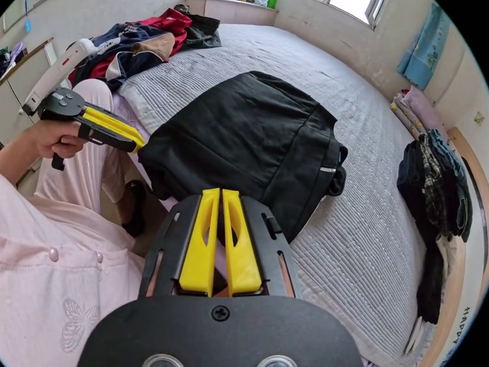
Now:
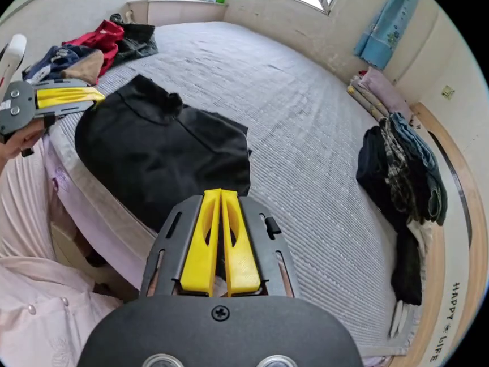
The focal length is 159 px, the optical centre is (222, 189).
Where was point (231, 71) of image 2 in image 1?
[289, 71]
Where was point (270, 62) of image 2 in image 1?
[322, 69]
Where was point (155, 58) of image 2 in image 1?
[220, 50]
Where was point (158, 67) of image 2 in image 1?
[224, 58]
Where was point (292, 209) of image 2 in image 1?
[347, 194]
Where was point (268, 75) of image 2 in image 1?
[321, 81]
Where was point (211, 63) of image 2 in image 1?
[271, 62]
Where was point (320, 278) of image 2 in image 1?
[365, 263]
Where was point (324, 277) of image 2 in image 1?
[369, 264]
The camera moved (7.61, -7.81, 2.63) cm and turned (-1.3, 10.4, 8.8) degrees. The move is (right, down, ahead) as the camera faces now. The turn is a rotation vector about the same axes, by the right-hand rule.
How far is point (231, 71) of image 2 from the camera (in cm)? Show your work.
Same point in image 1: (289, 71)
Lens distortion: too large to triangulate
Depth ≈ 56.5 cm
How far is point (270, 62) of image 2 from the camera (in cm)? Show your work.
Same point in image 1: (322, 69)
Lens distortion: too large to triangulate
Depth ≈ 76.1 cm
